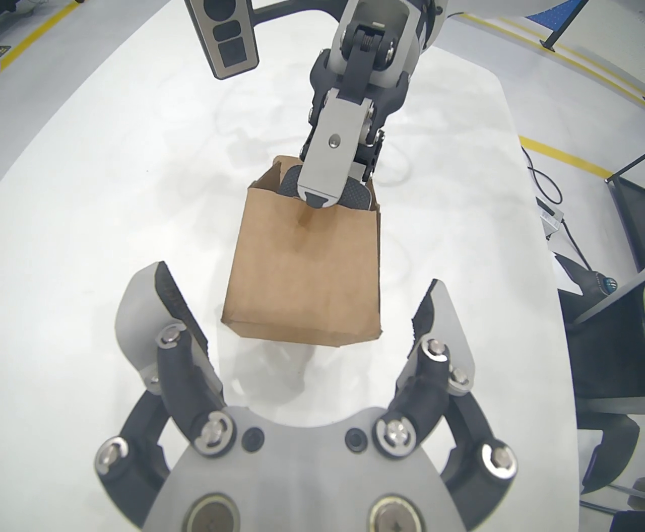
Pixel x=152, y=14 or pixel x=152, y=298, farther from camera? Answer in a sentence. Pixel x=152, y=14 lies farther out.
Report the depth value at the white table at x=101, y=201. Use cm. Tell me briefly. Approximately 20.7 centimetres.
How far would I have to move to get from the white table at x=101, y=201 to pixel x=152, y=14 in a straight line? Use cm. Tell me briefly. Somewhere around 202.2 centimetres.
